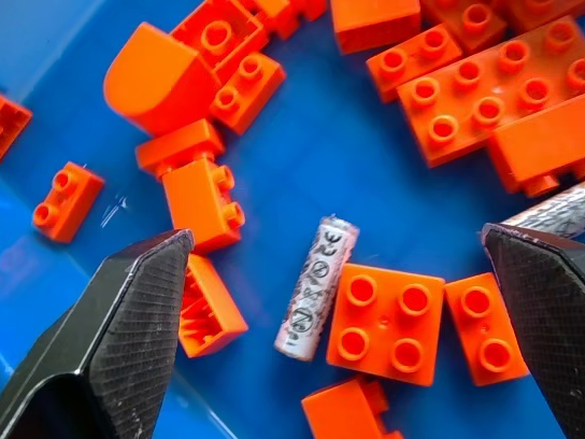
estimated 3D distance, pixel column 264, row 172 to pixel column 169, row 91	45 mm
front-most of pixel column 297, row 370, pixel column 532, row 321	Pixel column 532, row 321
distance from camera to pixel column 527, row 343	84 mm
